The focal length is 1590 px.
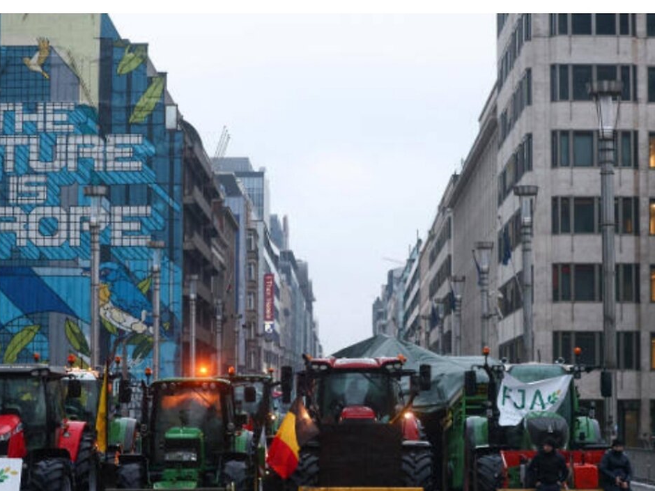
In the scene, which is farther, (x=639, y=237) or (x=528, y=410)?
(x=639, y=237)

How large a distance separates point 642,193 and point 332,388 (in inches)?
2144

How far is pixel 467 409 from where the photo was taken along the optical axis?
31.8 m

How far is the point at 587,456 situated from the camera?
25584 mm

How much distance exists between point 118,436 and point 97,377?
1.56 meters

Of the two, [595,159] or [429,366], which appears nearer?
[429,366]

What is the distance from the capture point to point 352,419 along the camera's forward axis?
25.9 metres

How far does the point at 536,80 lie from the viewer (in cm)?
7975

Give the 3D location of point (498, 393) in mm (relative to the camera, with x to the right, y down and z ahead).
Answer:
(2950, 2549, 27526)

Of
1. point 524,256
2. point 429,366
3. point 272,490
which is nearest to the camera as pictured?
point 429,366

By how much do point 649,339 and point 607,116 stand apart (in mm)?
44711

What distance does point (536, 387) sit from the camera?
2677 cm

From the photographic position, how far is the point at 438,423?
109 ft

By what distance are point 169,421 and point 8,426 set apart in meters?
2.88

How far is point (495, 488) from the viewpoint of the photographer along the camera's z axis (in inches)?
1004

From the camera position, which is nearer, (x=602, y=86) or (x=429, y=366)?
(x=429, y=366)

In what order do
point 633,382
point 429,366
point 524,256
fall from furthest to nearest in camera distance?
point 633,382
point 524,256
point 429,366

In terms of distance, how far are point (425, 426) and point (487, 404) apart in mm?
6460

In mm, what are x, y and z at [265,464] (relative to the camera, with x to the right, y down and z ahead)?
(-1238, 4358, 31574)

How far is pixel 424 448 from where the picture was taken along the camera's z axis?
2434 cm

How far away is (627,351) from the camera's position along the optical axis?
78.5 m

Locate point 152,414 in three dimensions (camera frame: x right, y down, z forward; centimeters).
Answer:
(-294, 284, 2666)

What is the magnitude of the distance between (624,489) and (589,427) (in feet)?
14.1
